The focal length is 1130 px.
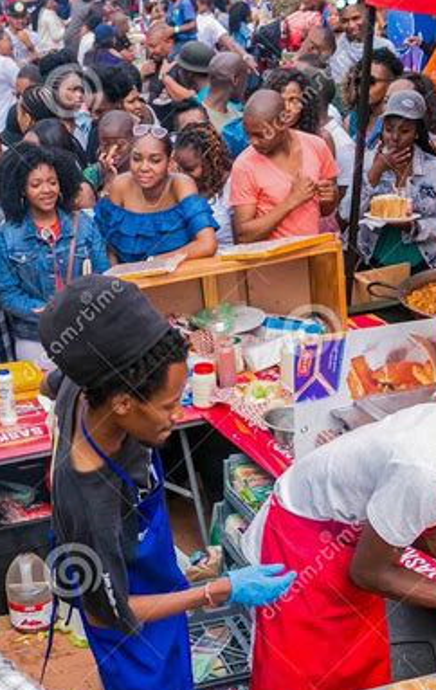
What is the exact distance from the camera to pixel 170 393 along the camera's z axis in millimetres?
2742

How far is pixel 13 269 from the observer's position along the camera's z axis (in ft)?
19.0

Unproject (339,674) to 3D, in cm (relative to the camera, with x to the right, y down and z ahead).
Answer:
(35, 95, 322)

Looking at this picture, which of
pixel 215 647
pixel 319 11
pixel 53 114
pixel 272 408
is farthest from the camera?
pixel 319 11

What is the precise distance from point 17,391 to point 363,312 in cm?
185

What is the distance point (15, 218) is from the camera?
5782mm

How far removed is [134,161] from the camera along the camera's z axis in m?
5.78

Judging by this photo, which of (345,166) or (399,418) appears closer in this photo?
(399,418)

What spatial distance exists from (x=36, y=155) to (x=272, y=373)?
1.60 meters

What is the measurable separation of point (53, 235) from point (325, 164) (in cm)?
172

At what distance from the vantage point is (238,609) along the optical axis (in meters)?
4.43

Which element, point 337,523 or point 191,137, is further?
point 191,137

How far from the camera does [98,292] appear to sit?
2.69 meters

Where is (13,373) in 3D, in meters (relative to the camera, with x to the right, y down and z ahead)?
(-1.01, 0.14, 5.60)

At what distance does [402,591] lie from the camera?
287cm

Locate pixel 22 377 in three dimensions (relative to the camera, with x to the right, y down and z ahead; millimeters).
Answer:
(-963, 160, 5586)

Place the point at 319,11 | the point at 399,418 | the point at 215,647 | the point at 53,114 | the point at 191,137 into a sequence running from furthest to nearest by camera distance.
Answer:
the point at 319,11 > the point at 53,114 > the point at 191,137 > the point at 215,647 > the point at 399,418

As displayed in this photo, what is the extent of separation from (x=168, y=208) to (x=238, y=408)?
1.29m

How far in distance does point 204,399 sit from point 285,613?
2128mm

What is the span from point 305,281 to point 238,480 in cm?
159

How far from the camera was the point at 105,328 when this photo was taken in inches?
104

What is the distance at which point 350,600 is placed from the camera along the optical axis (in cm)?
315
